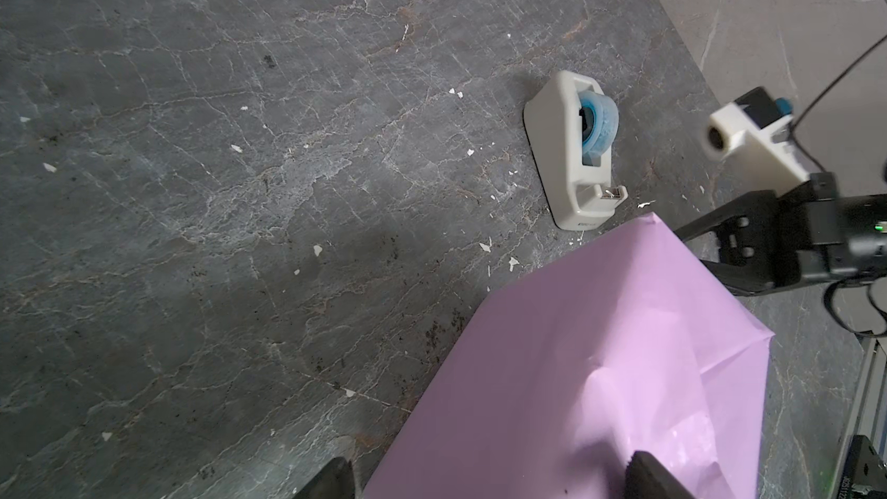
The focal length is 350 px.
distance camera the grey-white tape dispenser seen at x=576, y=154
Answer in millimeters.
It's roughly 283 millimeters from the lens.
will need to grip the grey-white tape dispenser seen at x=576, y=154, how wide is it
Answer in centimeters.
roughly 6.5 centimeters
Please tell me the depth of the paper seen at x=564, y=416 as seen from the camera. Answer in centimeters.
About 9.1 centimeters.
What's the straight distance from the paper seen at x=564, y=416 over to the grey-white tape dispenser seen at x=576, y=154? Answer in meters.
They're about 0.235 meters apart.
